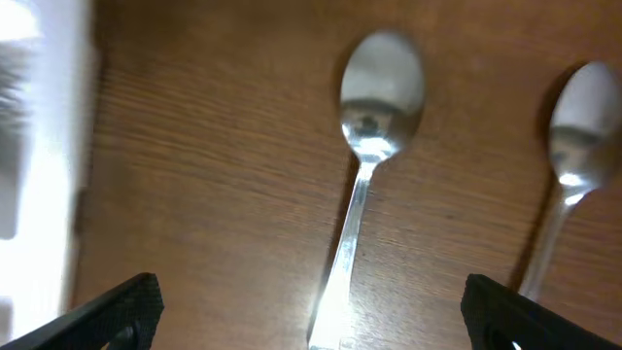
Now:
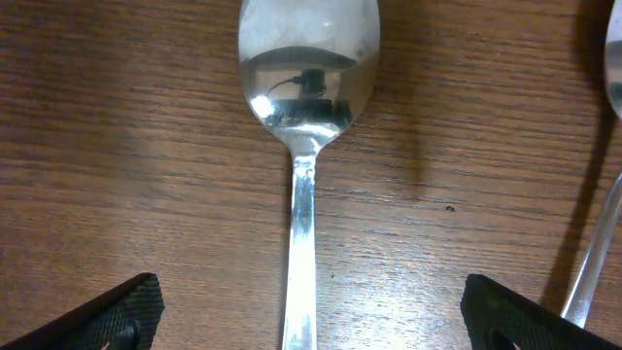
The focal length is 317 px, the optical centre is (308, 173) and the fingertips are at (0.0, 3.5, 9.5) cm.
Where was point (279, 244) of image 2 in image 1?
[332, 226]
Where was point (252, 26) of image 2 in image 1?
[351, 84]
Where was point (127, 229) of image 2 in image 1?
[228, 201]
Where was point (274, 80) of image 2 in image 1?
[356, 115]
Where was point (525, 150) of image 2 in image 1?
[500, 184]
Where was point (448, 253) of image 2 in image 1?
[444, 248]
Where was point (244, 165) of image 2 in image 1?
[319, 168]
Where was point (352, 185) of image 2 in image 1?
[387, 192]
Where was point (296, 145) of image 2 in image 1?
[364, 155]
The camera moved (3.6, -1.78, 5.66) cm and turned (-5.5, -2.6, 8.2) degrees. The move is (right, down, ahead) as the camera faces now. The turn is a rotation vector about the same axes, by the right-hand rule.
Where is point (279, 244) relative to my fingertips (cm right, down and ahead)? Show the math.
Match in image 1: (332, 226)
Lens distortion: small
Without the rotation = (332, 226) rotated by (5.5, 2.6, -8.2) degrees = (351, 190)
Disparity in x = 351 - 279 = 72 px
Pixels from centre = 351 - 308 = 43 px
Depth = (focal length * move right - pixels from centre * move ahead) / disparity = (317 * 3.6 - 43 * 5.66) / 72 = (1141.2 - 243.38) / 72 = 897.82 / 72 = 12.5 cm
Right of the camera = (x - centre x) * depth / focal length = (279 - 308) * 12.5 / 317 = -1.1 cm
Down from the camera = (y - centre y) * depth / focal length = (244 - 173) * 12.5 / 317 = 2.8 cm
Offset = (right, down, depth) - fingertips = (-1.1, 2.8, 12.5) - (0.0, 3.5, 9.5) = (-1.1, -0.7, 3.0) cm
Would the fingertips close on that exact spot? no
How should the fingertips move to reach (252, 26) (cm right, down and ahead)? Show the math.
Match in image 1: (351, 84)
Lens distortion: small
Without the rotation = (351, 84) rotated by (5.5, 2.6, -8.2) degrees = (351, 43)
Disparity in x = 351 - 252 = 99 px
Pixels from centre = 351 - 308 = 43 px
Depth = (focal length * move right - pixels from centre * move ahead) / disparity = (317 * 3.6 - 43 * 5.66) / 99 = (1141.2 - 243.38) / 99 = 897.82 / 99 = 9.1 cm
Right of the camera = (x - centre x) * depth / focal length = (252 - 308) * 9.1 / 317 = -1.6 cm
Down from the camera = (y - centre y) * depth / focal length = (26 - 173) * 9.1 / 317 = -4.2 cm
Offset = (right, down, depth) - fingertips = (-1.6, -4.2, 9.1) - (0.0, 3.5, 9.5) = (-1.6, -7.7, -0.4) cm
Would the fingertips close on that exact spot? no
